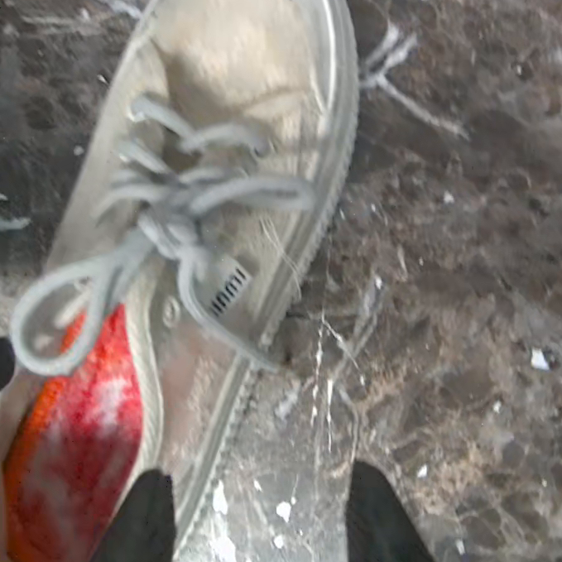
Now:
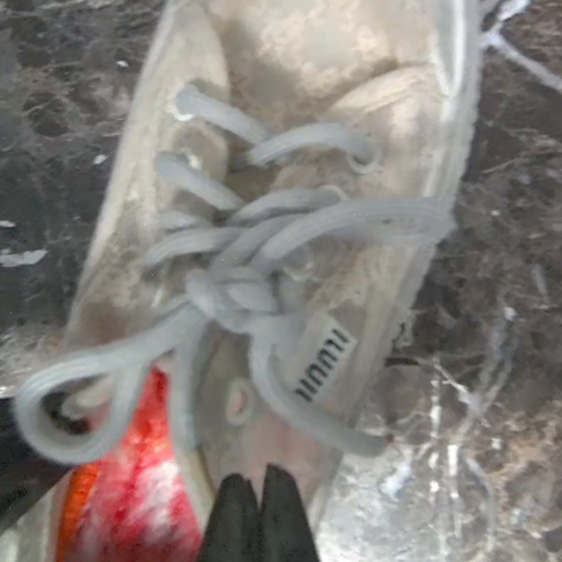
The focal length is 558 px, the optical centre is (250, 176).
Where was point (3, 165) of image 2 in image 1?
[2, 150]
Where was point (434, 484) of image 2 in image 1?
[314, 410]
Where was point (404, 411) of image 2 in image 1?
[296, 353]
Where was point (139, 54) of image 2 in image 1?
[113, 73]
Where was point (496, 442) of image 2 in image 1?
[362, 379]
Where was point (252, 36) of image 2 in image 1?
[190, 66]
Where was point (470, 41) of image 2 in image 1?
[342, 78]
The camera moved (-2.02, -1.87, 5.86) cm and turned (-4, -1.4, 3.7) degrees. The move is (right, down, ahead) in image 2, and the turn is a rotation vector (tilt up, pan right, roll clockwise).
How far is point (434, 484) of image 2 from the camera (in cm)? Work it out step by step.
Same point in image 1: (314, 410)
Lens distortion: small, but non-square pixels can throw off triangulation
Depth ≈ 17.4 cm
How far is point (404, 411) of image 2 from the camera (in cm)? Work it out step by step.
Same point in image 1: (296, 353)
Lens distortion: small, but non-square pixels can throw off triangulation
Depth ≈ 17.7 cm
